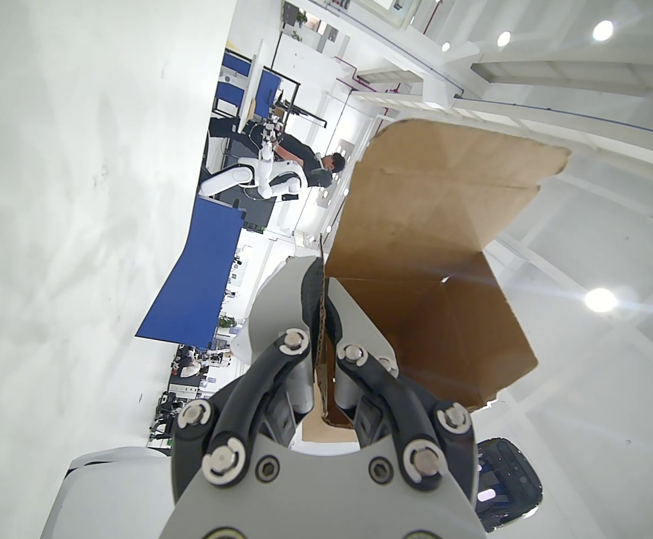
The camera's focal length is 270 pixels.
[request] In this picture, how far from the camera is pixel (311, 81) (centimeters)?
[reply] It's 693.2 cm away.
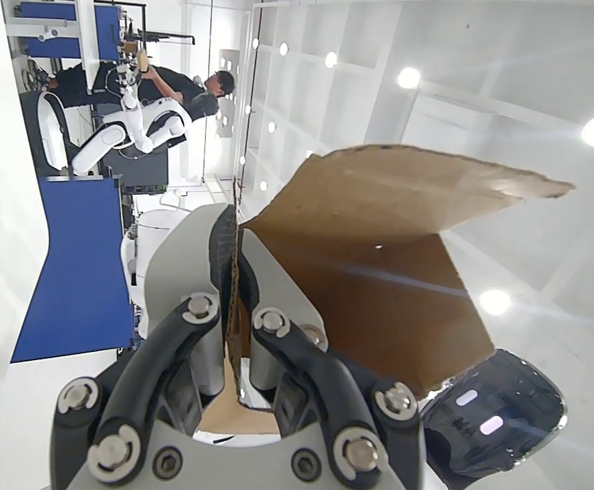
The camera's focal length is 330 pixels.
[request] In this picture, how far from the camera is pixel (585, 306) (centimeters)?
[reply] It's 429.6 cm away.
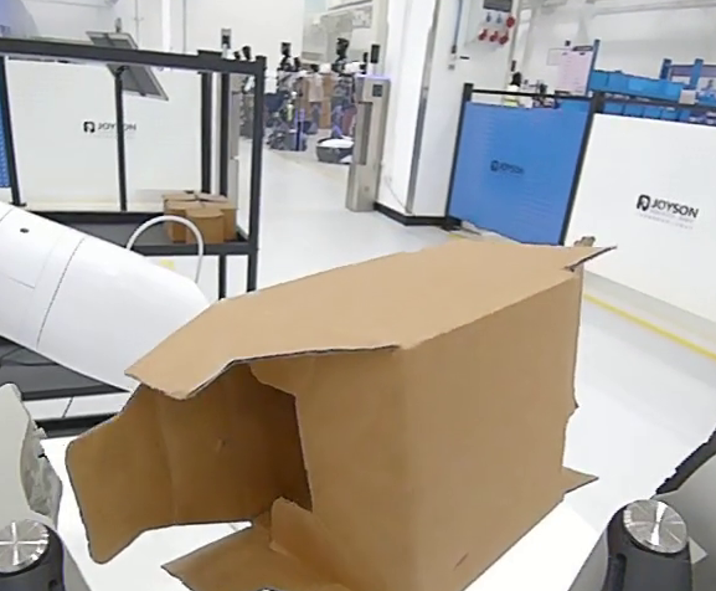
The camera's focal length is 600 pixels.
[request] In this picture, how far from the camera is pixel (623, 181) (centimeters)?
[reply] It's 349.1 cm away.
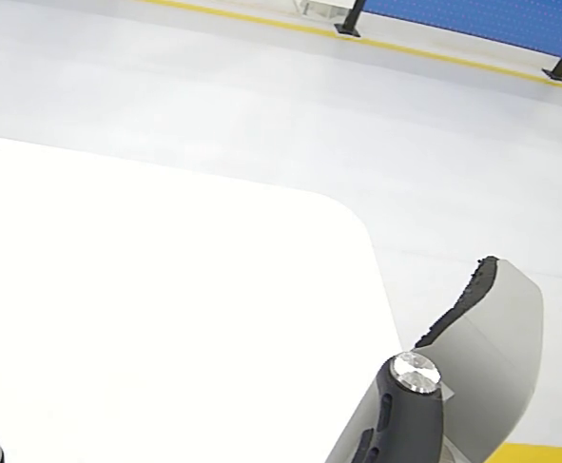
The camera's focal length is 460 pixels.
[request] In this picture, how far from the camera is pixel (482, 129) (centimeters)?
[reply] It's 241.3 cm away.
